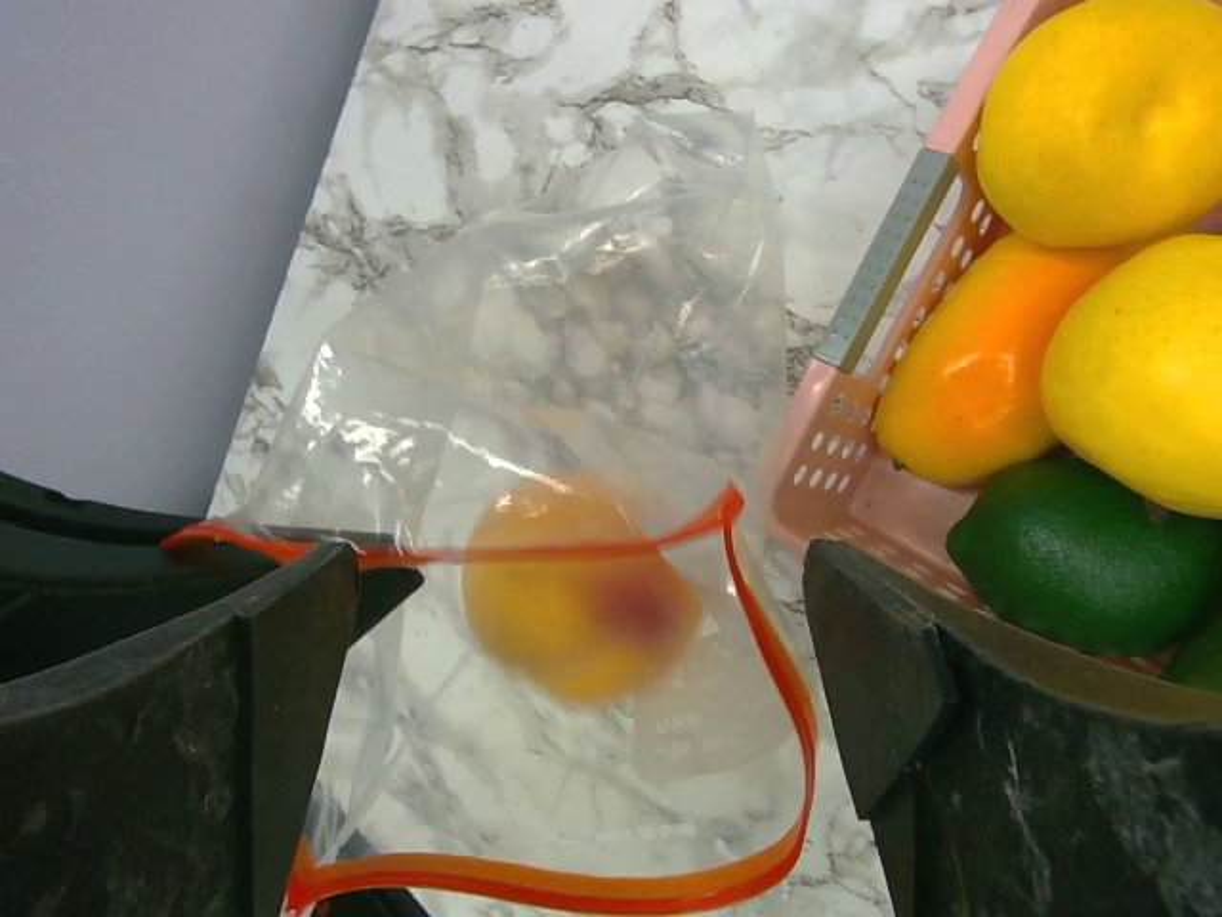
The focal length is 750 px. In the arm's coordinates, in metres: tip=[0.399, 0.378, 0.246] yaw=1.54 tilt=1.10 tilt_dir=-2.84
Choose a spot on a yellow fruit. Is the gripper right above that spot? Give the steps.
Yellow fruit: at (1131, 383)
Where the gripper would land: (858, 551)
Error right in the picture ~ 0.101 m
Error up in the picture ~ 0.044 m
Picture right, in the arm's axes = (cos(yaw), sin(yaw)) = (cos(1.54), sin(1.54)) = (0.031, 1.000)
Picture up, in the arm's axes = (-sin(yaw), cos(yaw)) = (-1.000, 0.031)
Move = error right * picture right + error up * picture up = 0.101 * (0.031, 1.000) + 0.044 * (-1.000, 0.031) = (-0.041, 0.102) m
Goal = tip + move = (0.399, 0.378) + (-0.041, 0.102) = (0.358, 0.480) m
Length of the move = sqrt((-0.041)**2 + 0.102**2) = 0.110 m
Lined up (within 0.02 m)? 0.110 >= 0.02, so no
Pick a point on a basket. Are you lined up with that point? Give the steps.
Basket: at (837, 491)
Where the gripper would land: (858, 551)
Error right in the picture ~ 0.000 m
Error up in the picture ~ 0.025 m
Picture right, in the arm's axes = (cos(yaw), sin(yaw)) = (cos(1.54), sin(1.54)) = (0.031, 1.000)
Picture up, in the arm's axes = (-sin(yaw), cos(yaw)) = (-1.000, 0.031)
Move = error right * picture right + error up * picture up = 0.000 * (0.031, 1.000) + 0.025 * (-1.000, 0.031) = (-0.025, 0.001) m
Goal = tip + move = (0.399, 0.378) + (-0.025, 0.001) = (0.374, 0.379) m
Length of the move = sqrt((-0.025)**2 + 0.001**2) = 0.025 m
Lined up (within 0.02 m)? 0.025 >= 0.02, so no
